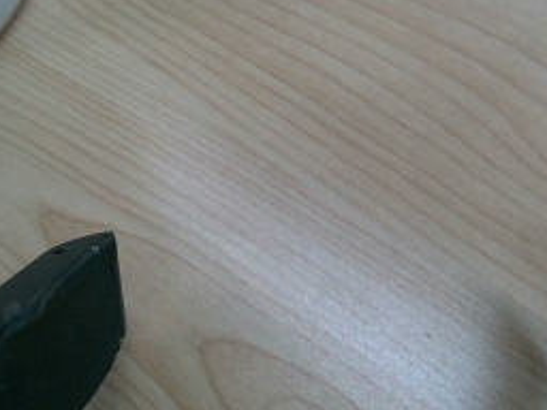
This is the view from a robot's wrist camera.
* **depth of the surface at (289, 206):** 123 millimeters.
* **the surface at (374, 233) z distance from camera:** 117 millimeters.
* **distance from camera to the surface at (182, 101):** 143 millimeters.
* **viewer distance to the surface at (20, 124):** 141 millimeters.
